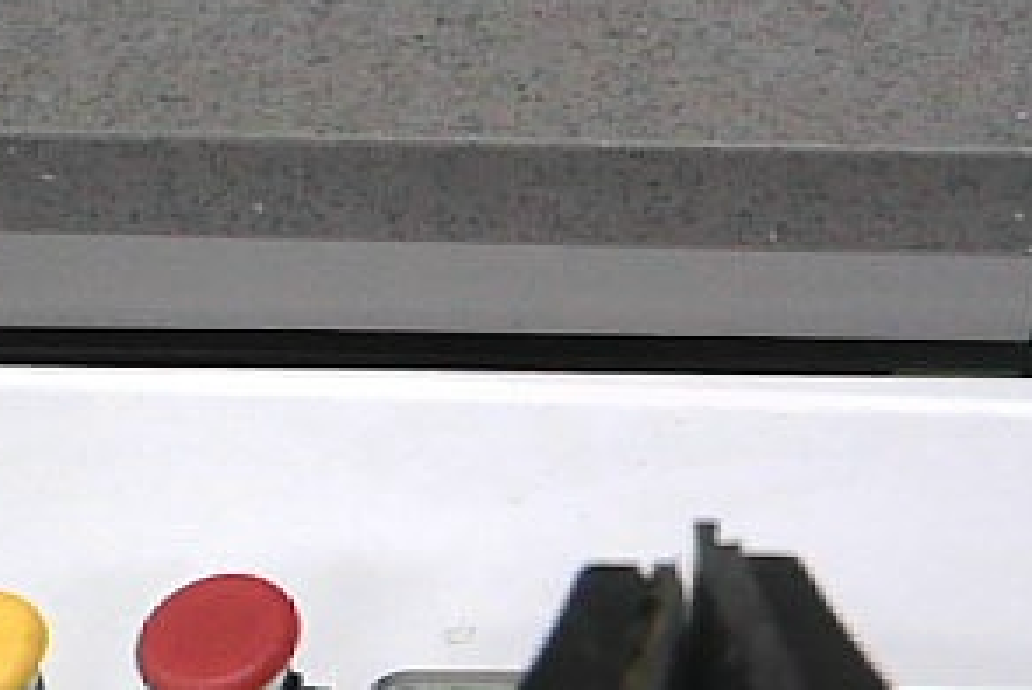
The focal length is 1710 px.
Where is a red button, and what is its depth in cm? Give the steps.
Location: (222, 635)
Edge pixels: (141, 640), (295, 640)
Span in the image = 295 - 141 = 154 px
True span: about 3.7 cm
Depth = focal length * true span / span in the image = 1710 * 3.7 / 154 = 41.1 cm
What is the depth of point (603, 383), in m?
0.593
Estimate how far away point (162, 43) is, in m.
0.589
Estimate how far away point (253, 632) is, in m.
0.417
